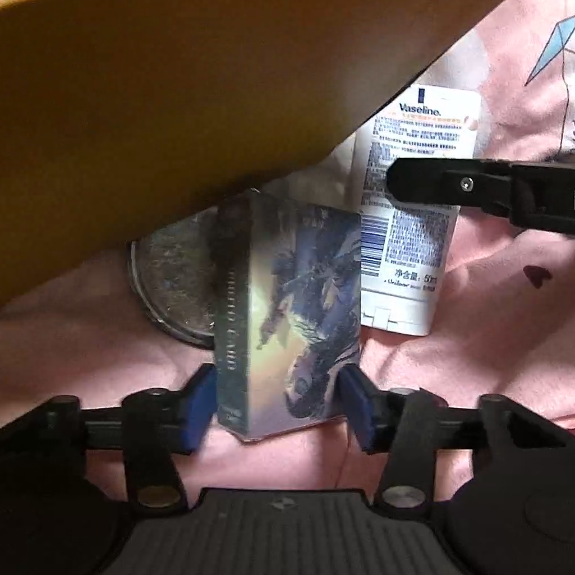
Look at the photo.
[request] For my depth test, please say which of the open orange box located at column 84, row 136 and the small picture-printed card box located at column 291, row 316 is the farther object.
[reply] the small picture-printed card box
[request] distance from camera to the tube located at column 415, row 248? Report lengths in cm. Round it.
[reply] approximately 17 centimeters
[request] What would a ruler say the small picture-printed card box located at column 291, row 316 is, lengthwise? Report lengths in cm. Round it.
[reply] approximately 9 centimeters
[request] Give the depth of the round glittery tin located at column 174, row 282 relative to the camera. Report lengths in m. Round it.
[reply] approximately 0.16 meters
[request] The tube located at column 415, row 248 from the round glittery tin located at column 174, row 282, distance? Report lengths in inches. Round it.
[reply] approximately 4 inches
